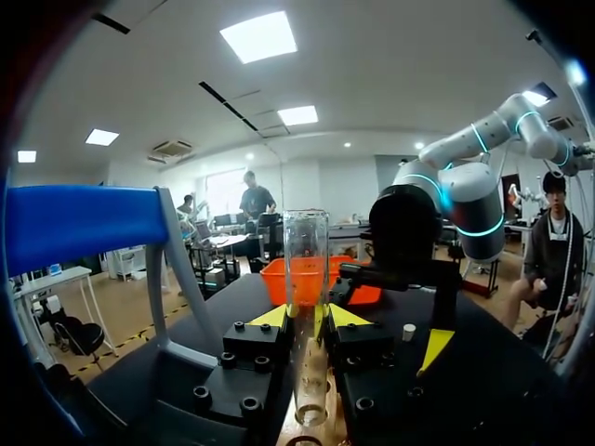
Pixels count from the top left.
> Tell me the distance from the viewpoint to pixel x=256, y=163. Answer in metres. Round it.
5.08 metres, roughly.
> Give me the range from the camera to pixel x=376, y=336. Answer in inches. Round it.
That's 3 inches.
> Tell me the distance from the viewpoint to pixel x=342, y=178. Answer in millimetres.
About 5090 millimetres.
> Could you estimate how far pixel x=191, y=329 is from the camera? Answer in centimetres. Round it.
That's 33 centimetres.
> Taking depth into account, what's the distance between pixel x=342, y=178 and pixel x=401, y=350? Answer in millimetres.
Around 5168 millimetres.
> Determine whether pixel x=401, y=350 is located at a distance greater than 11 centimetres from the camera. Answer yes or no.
Yes.
